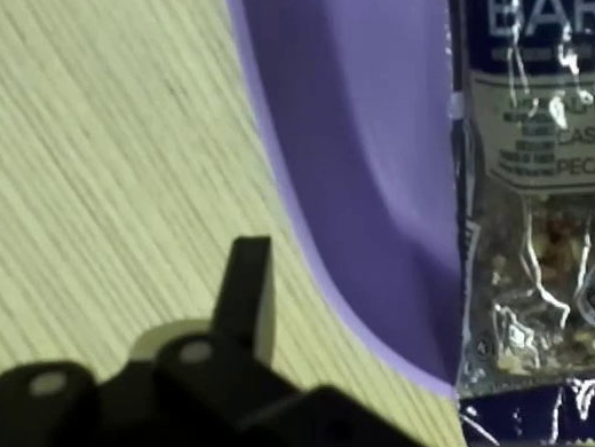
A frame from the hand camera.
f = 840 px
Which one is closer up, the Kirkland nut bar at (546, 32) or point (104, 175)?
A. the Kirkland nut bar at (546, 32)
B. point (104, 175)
A.
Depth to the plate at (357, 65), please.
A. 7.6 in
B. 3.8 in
A.
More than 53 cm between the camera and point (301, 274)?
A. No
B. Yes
A.
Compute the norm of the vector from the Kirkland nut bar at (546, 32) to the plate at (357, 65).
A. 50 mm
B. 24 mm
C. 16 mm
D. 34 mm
A.
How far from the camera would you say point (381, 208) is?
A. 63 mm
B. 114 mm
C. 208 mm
C.
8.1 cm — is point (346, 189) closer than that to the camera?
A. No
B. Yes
A.
